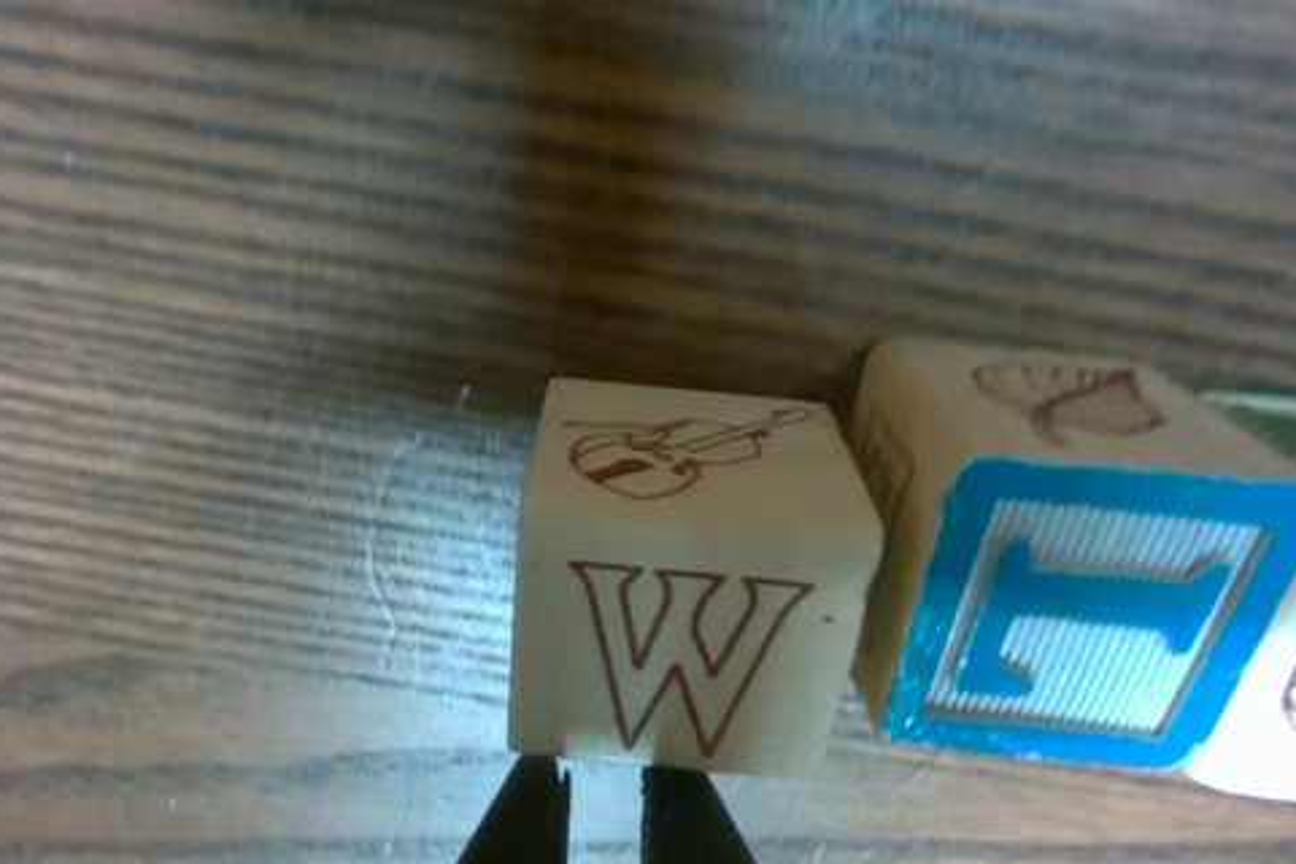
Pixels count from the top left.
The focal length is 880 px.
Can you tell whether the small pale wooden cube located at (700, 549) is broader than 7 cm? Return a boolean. false
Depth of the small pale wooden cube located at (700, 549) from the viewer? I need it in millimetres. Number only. 72
